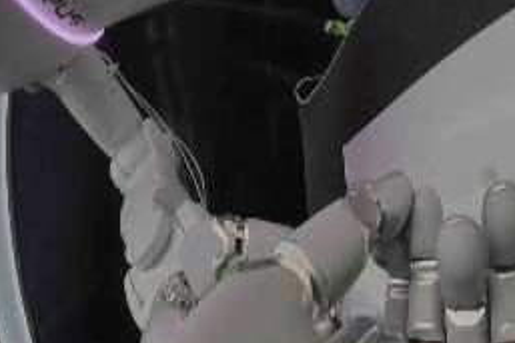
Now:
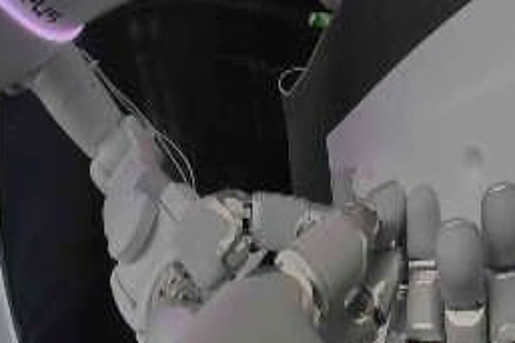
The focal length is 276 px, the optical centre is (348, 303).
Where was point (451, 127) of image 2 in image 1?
[468, 148]
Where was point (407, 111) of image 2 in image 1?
[424, 129]
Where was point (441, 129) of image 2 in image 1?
[458, 149]
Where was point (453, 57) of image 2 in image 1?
[471, 79]
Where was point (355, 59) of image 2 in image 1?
[373, 74]
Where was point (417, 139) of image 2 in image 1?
[434, 157]
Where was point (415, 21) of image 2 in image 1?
[433, 40]
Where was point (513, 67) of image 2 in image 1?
out of view
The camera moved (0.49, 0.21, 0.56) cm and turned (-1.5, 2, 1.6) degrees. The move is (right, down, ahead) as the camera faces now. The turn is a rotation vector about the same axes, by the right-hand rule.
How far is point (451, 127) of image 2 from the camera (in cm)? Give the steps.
In image 1: (468, 148)
Lens distortion: too large to triangulate
Estimated depth ≈ 16.0 cm
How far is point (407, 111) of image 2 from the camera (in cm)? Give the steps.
In image 1: (424, 129)
Lens distortion: too large to triangulate
Estimated depth ≈ 20.1 cm
